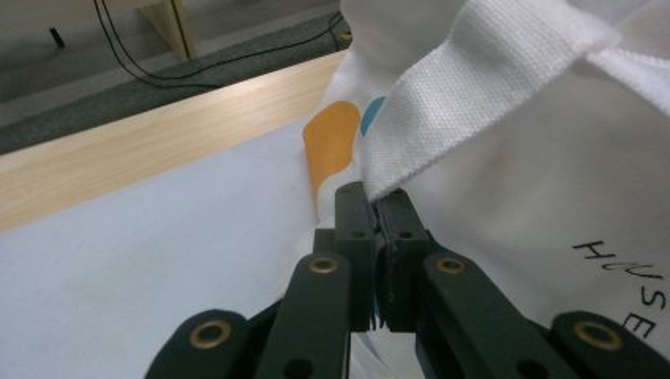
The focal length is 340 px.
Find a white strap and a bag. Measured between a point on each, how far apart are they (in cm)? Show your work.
White strap: at (517, 41), depth: about 7.6 cm
Bag: at (493, 108), depth: about 8.2 cm
Offset across the image: about 1.4 cm
Depth offset = 8.2 - 7.6 = 0.6 cm
Total distance = sqrt(offset across the image^2 + depth offset^2) = sqrt(1.4^2 + 0.6^2) = 1.5 cm
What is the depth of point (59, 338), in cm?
20.2
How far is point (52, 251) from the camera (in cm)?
23.1
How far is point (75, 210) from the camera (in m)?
0.249
